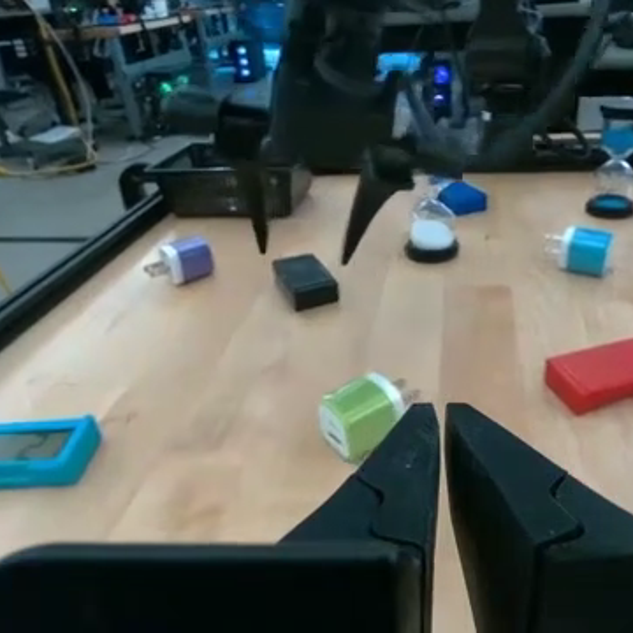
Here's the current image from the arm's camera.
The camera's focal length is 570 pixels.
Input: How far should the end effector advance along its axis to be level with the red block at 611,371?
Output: 18.2 centimeters
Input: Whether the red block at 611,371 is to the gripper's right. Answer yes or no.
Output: yes
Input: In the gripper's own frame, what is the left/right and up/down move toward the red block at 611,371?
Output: right: 11.2 centimeters, down: 7.4 centimeters
